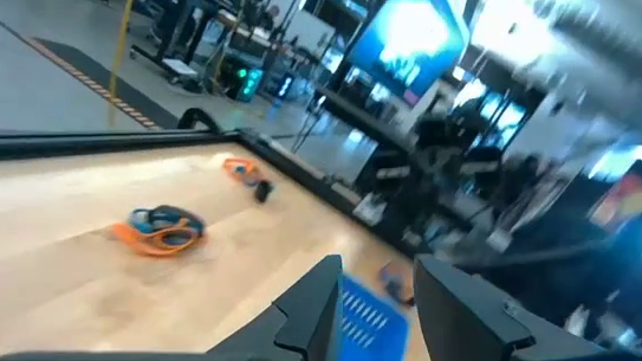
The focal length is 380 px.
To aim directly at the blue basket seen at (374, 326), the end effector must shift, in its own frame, down.
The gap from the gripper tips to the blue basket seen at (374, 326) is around 31.8 cm.
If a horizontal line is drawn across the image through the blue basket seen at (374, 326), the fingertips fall above it.
